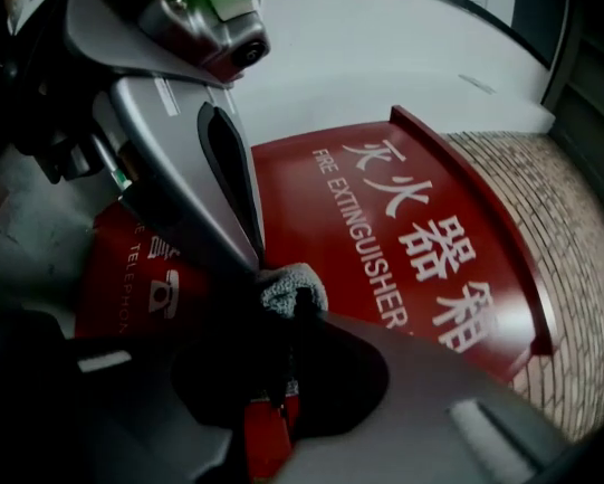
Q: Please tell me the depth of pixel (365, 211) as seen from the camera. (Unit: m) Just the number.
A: 0.139
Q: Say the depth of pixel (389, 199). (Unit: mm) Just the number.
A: 141
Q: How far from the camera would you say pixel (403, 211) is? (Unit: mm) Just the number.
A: 135
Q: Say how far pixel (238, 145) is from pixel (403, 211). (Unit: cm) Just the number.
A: 13.8
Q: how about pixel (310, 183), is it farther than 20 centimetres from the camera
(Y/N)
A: N
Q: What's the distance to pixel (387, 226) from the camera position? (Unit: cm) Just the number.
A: 13.1
